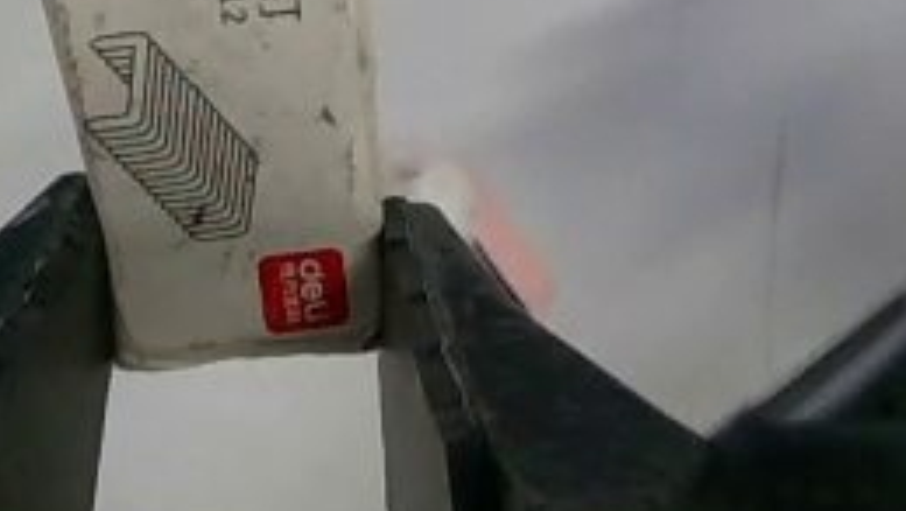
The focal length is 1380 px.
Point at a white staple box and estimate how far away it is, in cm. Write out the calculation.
Pixel: (215, 61)
Endpoints: (71, 99), (377, 70)
Apparent size = √((377 - 71)² + (99 - 70)²) = 307 px
Physical size ≈ 3.0 cm
Distance from the camera = focal length × physical size / apparent size = 1380 × 3.0 / 307 = 13.5 cm
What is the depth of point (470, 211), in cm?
39.5
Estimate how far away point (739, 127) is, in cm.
53.5
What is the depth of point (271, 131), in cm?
13.2
